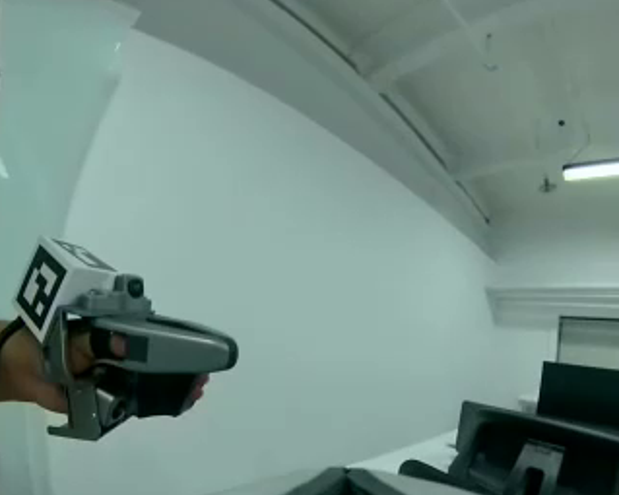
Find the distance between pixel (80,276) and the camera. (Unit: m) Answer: ~0.22 meters
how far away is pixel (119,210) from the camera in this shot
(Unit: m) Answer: ~1.28 meters
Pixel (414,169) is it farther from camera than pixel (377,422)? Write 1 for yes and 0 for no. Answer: 1
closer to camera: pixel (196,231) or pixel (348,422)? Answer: pixel (196,231)
